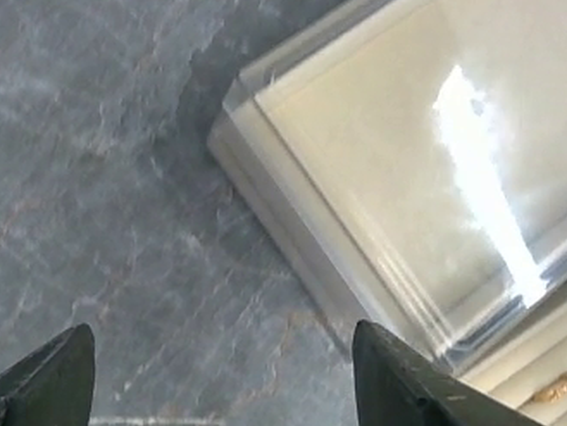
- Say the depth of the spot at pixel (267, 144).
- 28.1 cm
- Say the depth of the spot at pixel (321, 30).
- 29.0 cm
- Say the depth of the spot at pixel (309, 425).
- 33.4 cm
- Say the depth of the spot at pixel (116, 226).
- 32.8 cm
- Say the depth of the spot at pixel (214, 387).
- 32.6 cm
